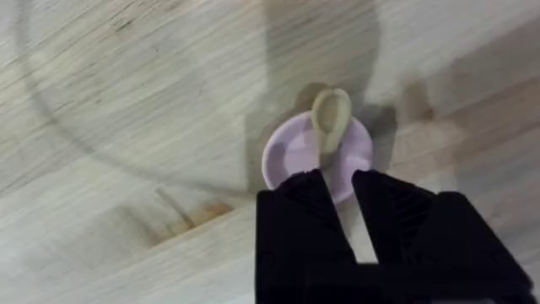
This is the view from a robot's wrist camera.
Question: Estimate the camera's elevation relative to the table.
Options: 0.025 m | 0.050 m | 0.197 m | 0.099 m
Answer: 0.197 m

